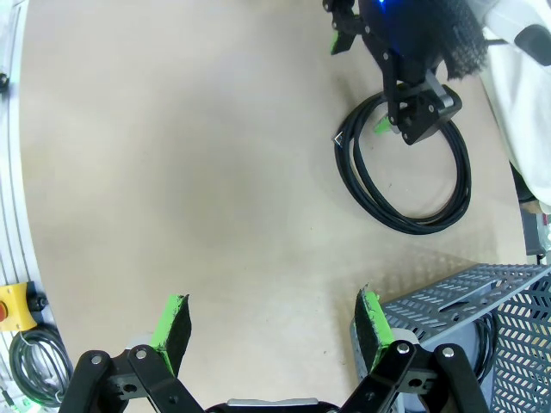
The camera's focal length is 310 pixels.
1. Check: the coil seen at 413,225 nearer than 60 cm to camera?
yep
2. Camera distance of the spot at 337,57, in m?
about 0.314 m
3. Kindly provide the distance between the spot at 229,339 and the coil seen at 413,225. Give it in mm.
about 222 mm
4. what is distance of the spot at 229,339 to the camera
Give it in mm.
about 290 mm
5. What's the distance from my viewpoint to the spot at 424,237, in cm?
about 31.9 cm
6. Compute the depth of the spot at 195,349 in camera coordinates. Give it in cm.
about 28.6 cm
